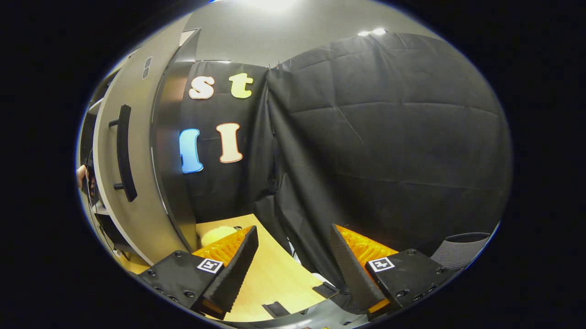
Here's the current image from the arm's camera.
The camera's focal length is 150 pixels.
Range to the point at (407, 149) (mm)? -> 422 mm
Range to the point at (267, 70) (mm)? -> 1057 mm
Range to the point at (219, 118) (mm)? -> 876 mm
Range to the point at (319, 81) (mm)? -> 665 mm
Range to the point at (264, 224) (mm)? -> 1081 mm
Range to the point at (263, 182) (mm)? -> 1085 mm
